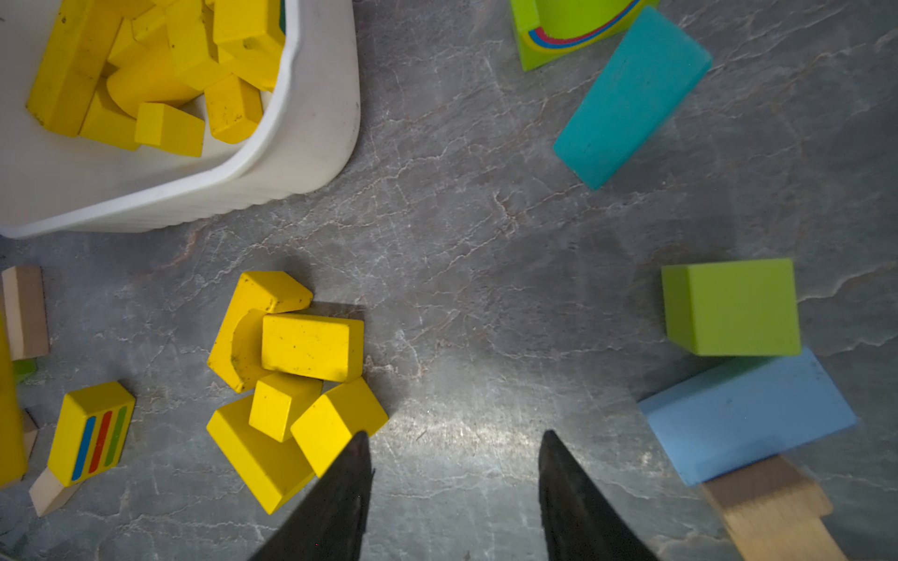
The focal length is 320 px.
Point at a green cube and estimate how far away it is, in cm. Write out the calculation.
Position in the image: (733, 307)
Edges: (728, 262), (734, 355)
Apparent span = sqrt((734 - 728)^2 + (355 - 262)^2) = 93 px
Actual span ≈ 3.0 cm
Depth = focal length * actual span / apparent span = 320 * 3.0 / 93 = 10.3 cm
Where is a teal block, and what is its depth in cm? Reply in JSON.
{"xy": [632, 97], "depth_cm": 12.0}
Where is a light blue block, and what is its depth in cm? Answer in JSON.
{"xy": [749, 412], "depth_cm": 11.7}
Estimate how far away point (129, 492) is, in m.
0.245
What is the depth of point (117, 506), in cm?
24.9
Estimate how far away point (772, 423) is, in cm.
11.5
